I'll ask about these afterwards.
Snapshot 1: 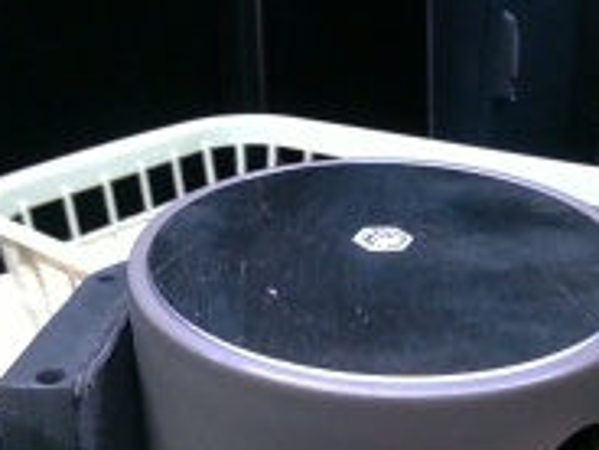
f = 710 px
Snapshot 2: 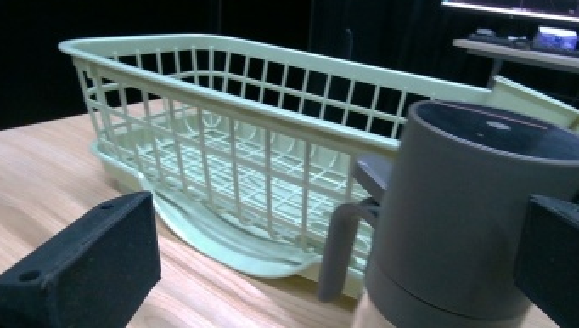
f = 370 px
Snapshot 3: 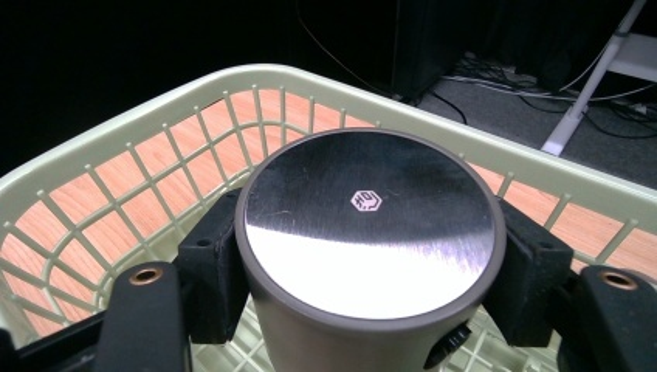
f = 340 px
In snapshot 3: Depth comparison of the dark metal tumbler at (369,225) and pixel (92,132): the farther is pixel (92,132).
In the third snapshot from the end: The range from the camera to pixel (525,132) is 181 cm.
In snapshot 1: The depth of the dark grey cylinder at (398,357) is 7 cm.
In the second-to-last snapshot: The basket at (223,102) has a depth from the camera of 25 cm.
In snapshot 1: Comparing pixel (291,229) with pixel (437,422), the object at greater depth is pixel (291,229).
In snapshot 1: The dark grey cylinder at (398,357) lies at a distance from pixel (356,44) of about 168 cm.
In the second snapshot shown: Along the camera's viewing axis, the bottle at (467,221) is 10 cm out.
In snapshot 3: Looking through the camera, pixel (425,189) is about 8 cm away.
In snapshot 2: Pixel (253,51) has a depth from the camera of 48 cm.
